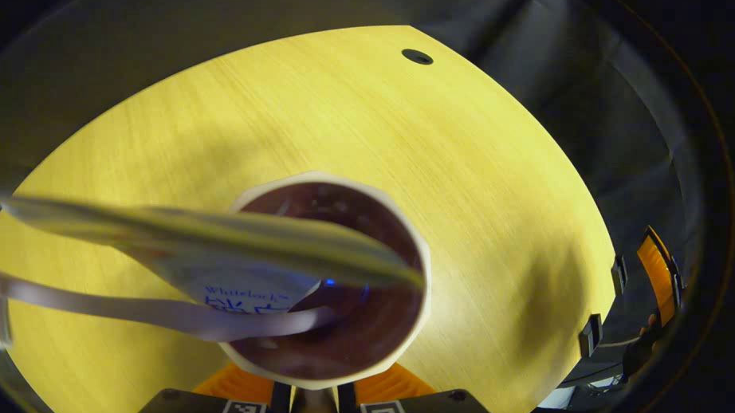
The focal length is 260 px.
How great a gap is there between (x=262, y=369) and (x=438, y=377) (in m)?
0.194

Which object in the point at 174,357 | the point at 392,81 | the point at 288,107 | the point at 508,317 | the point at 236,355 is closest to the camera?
the point at 236,355

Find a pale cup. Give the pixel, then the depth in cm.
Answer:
(395,214), 8.6 cm

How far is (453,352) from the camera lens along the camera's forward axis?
0.632ft

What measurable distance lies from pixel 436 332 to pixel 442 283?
5.2 cm

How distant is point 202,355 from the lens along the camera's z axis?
0.146m

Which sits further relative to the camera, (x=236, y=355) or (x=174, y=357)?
(x=174, y=357)

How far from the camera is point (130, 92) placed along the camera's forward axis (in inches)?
7.48

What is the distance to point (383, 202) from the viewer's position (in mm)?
86

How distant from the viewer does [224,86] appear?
25.4 centimetres

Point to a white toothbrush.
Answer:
[111,304]

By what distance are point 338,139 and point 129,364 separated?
1.138 feet

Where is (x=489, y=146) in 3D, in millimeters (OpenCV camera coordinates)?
(166, -91, 305)

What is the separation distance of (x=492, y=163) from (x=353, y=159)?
0.584 feet

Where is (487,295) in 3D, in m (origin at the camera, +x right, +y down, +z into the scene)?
(0.127, 0.097, 0.226)

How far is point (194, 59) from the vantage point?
227 mm

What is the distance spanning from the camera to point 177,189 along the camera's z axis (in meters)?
0.194

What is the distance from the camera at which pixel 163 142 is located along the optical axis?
0.676 feet

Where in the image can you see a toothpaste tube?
(222, 240)

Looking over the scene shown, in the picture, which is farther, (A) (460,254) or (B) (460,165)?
(B) (460,165)
